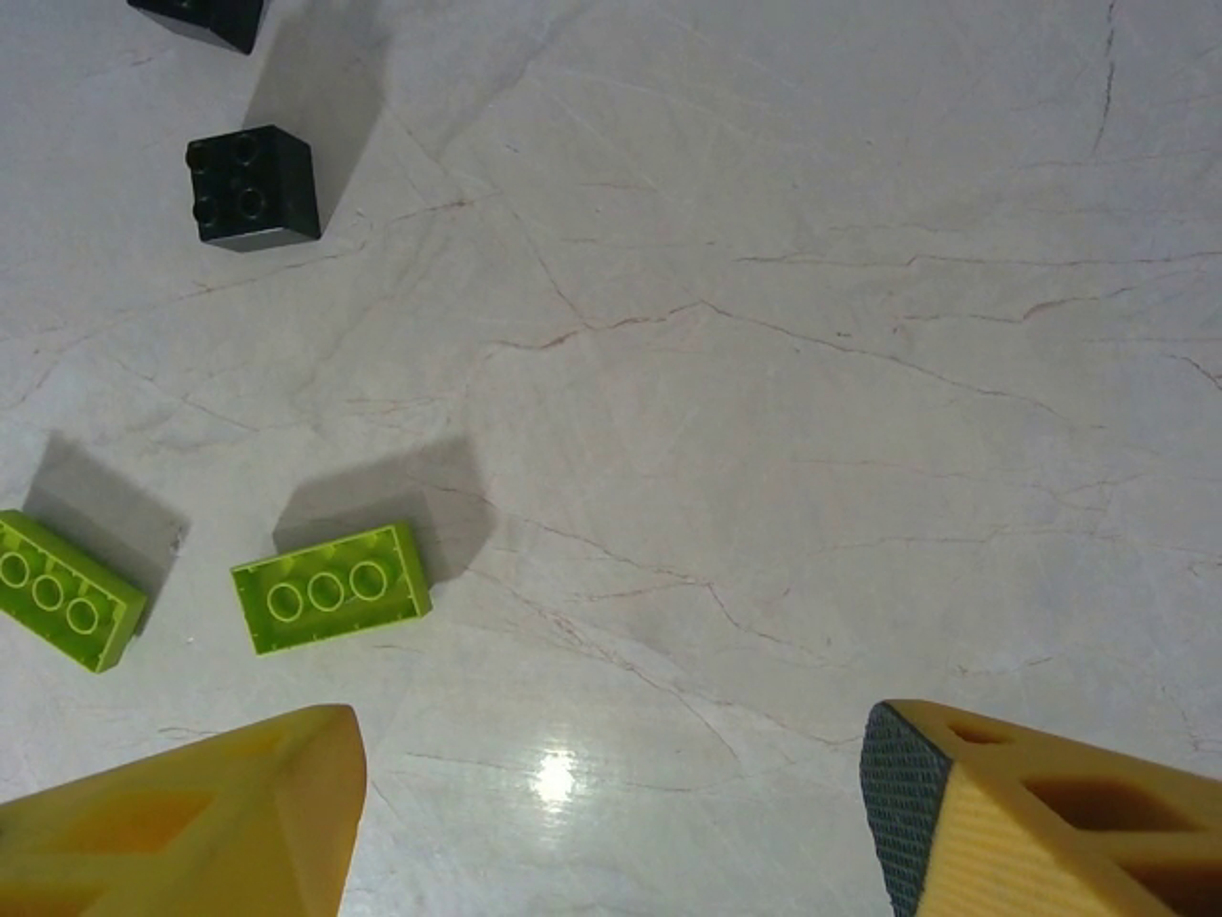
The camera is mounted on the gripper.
Query: With the gripper camera view in mind, would the black cube seen at (251,186) be narrower than 2.2 cm?
Result: No
Query: I need the image direction: is the lime lego seen at (329,591) up or down from the black cube seen at (251,186) in this shot?
Result: Down
Query: From what you can see, is the lime lego seen at (329,591) too wide to fit between fingers opened to 2 cm?
Result: Yes
